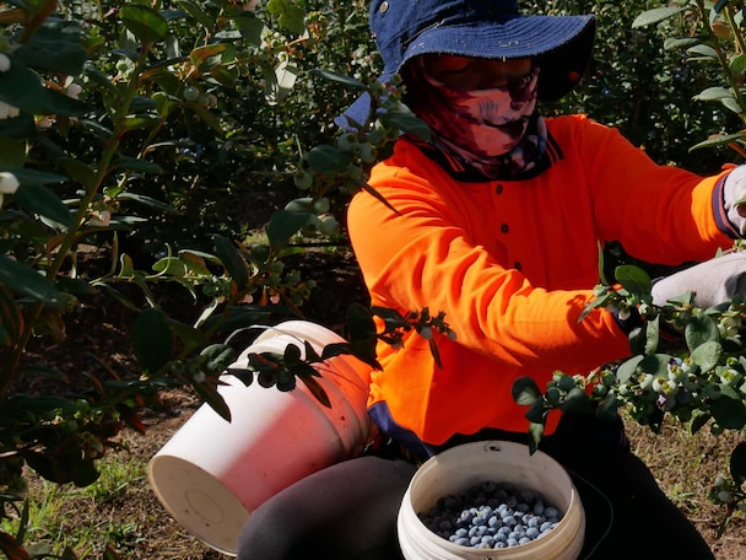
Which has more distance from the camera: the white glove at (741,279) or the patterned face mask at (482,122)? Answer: The patterned face mask
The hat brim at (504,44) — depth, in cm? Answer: About 185cm
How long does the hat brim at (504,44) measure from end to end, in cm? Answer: About 32cm
